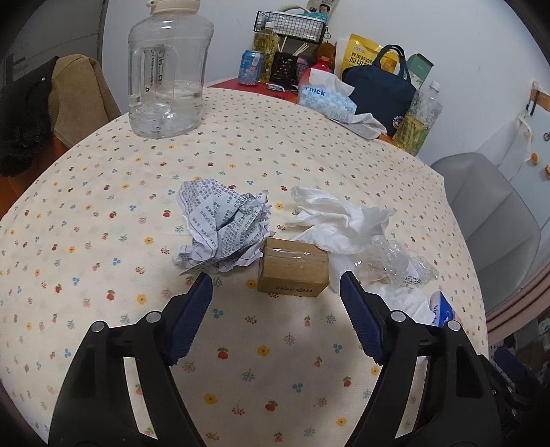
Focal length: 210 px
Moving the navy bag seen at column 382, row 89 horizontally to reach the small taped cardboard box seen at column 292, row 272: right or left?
left
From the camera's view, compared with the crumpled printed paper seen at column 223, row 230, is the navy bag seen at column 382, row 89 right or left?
right
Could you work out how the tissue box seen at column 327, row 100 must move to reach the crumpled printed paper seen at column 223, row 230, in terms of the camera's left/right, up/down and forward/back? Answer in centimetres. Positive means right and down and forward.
(-15.3, 28.9, -30.9)
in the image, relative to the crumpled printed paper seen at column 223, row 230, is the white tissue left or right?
right
